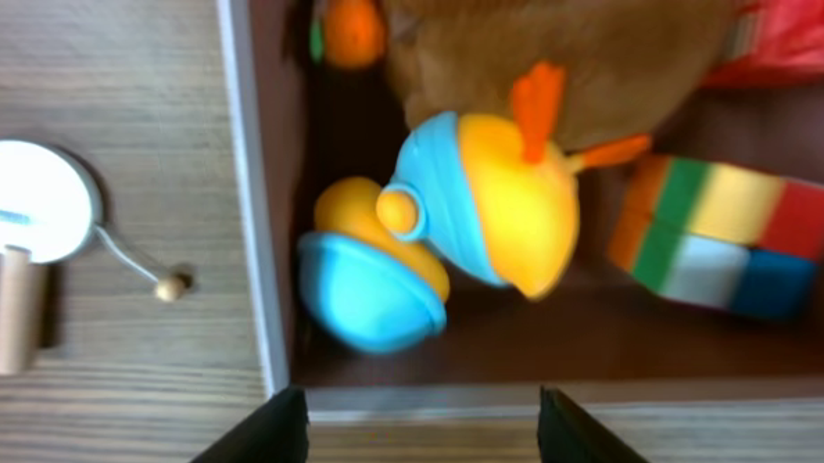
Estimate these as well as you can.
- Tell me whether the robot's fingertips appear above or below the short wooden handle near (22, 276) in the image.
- below
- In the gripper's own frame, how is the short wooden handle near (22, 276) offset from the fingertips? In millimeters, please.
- left 169 mm / down 21 mm / forward 93 mm
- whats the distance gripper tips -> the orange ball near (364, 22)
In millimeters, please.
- about 121 mm
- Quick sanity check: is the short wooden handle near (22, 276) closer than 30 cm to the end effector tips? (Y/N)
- Y
